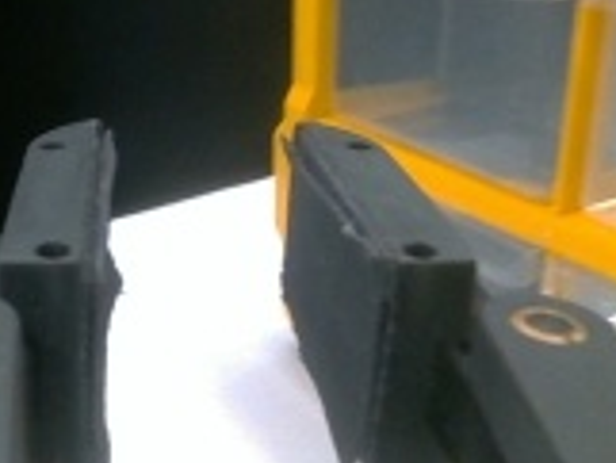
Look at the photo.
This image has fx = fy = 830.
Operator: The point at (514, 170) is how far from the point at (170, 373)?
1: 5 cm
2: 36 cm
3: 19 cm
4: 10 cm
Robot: 3
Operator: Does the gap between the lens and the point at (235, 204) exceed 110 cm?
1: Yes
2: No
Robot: 2
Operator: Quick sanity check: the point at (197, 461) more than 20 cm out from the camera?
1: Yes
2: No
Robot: 1
